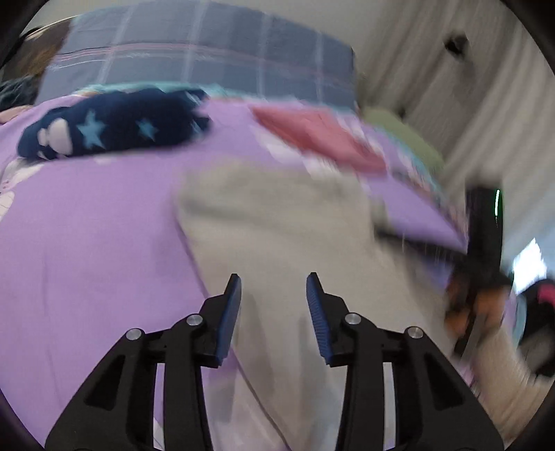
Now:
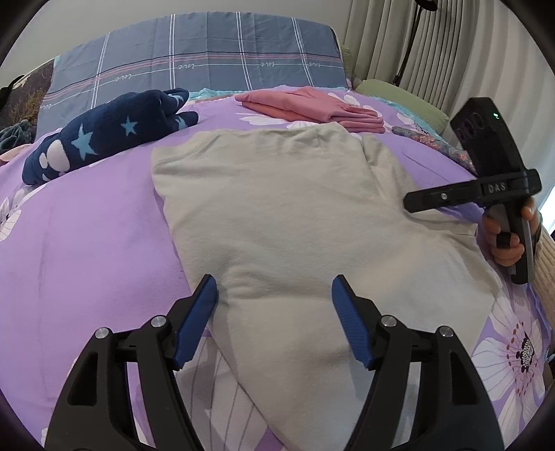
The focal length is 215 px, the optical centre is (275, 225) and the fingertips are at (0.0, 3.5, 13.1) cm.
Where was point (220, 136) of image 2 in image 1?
[246, 172]
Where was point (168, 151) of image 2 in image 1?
[191, 176]
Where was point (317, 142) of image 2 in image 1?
[334, 194]
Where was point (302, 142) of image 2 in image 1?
[320, 192]
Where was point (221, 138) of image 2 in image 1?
[247, 174]
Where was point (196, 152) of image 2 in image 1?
[221, 186]
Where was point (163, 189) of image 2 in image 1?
[186, 223]
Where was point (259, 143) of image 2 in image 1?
[282, 185]
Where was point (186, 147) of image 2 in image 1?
[211, 177]
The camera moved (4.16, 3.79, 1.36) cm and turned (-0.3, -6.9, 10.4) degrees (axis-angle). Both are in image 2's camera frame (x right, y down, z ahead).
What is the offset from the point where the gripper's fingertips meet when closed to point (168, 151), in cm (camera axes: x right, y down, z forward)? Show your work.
Match in image 1: (191, 176)
Lens distortion: too large to triangulate
Depth ≈ 17.4 cm
Right of the camera ≈ -10.0 cm
Down from the camera ≈ -7.0 cm
Offset = (right, down, depth) − fingertips = (-10.0, -7.0, 17.4) − (0.0, 3.5, 13.1) = (-10.0, -10.5, 4.3) cm
Between the fingers? no
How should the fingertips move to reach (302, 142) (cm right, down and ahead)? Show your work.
Match in image 1: (320, 192)
Lens distortion: small
Without the rotation = (320, 192) rotated by (0.3, 6.9, -10.4) degrees = (341, 180)
Shift in x = 341 − 302 = 39 px
Pixels from centre = 341 − 275 = 66 px
Depth = (focal length × move right − pixels from centre × move ahead) ÷ shift = (215 × 4.16 − 66 × 1.36) ÷ 39 = (894.4 − 89.76) ÷ 39 = 804.64 ÷ 39 = 20.6 cm
Right of the camera ≈ 2.8 cm
Down from the camera ≈ -8.5 cm
Offset = (right, down, depth) − fingertips = (2.8, -8.5, 20.6) − (0.0, 3.5, 13.1) = (2.8, -12.0, 7.5) cm
Between the fingers? no
